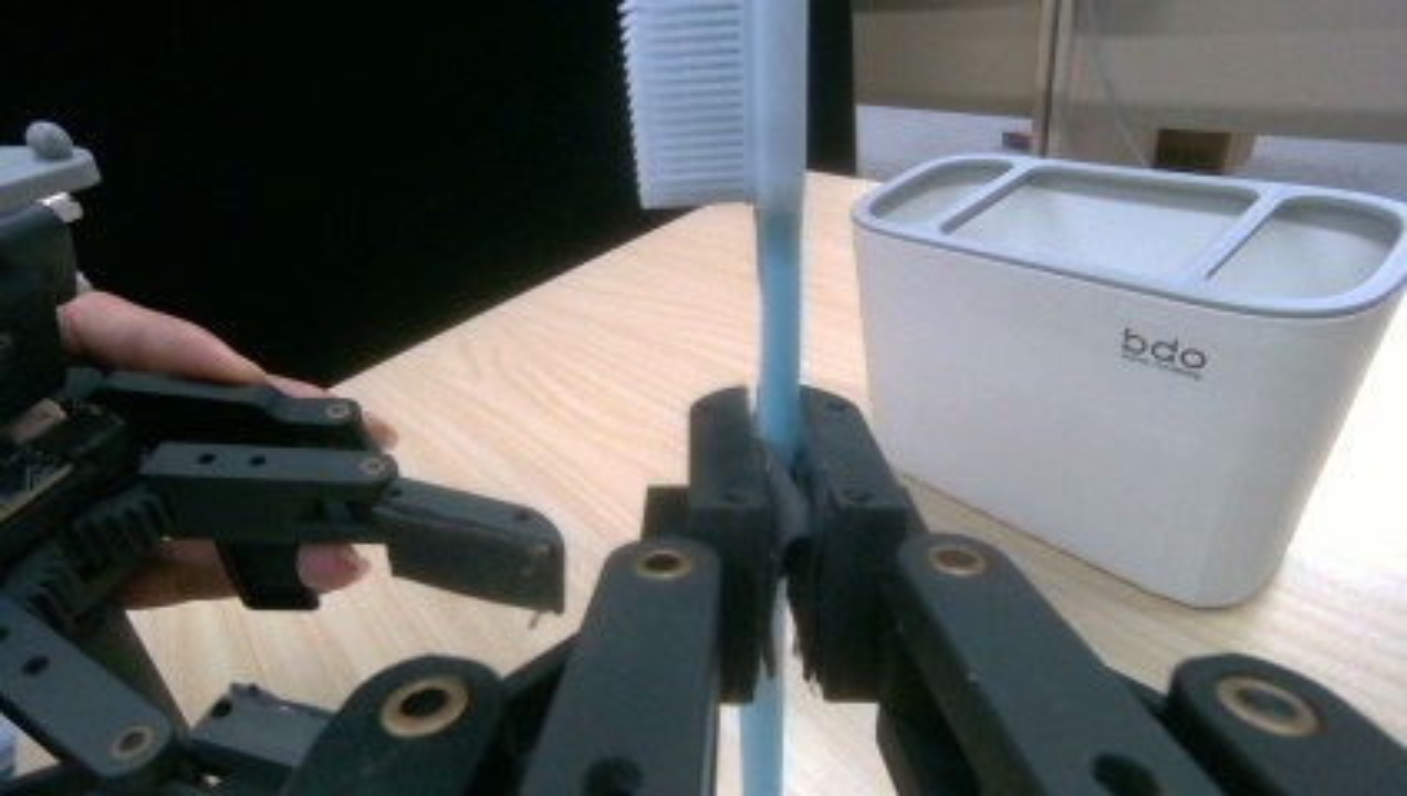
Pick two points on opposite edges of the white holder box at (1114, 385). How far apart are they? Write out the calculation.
Real span ≈ 13.1 cm
Edge pixels: (1096, 561), (1137, 172)
Span in the image = √((1137 - 1096)² + (561 - 172)²) = 391 px
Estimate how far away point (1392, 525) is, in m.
0.241
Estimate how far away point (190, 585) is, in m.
0.179
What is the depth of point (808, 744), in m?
0.215
